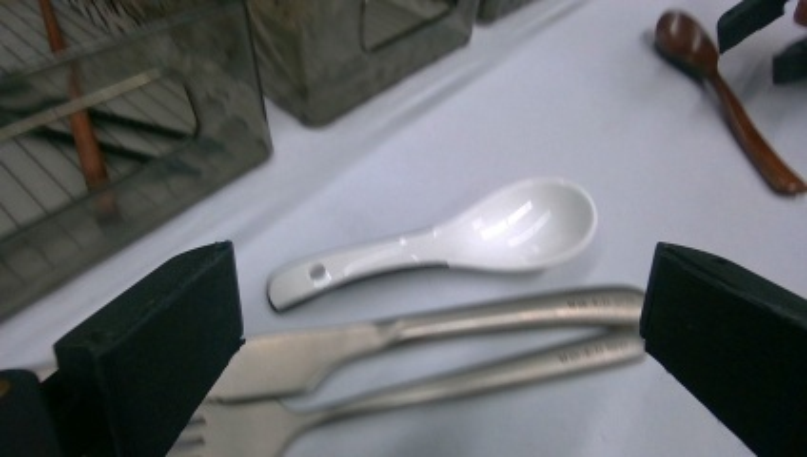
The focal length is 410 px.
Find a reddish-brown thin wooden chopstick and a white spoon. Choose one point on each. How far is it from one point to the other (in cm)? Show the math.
Reddish-brown thin wooden chopstick: at (90, 157), depth ≈ 18.2 cm
White spoon: at (528, 227), depth ≈ 17.3 cm
Offset across the image ≈ 19.4 cm
Depth offset = 18.2 − 17.3 = 0.9 cm
Straight-line distance = √(offset across the image² + depth offset²) = √(19.4² + 0.9²) = 19.4 cm
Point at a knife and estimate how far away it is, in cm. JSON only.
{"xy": [280, 364], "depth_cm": 14.1}
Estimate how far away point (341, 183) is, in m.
0.198
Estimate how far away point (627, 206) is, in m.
0.206
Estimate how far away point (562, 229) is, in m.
0.171
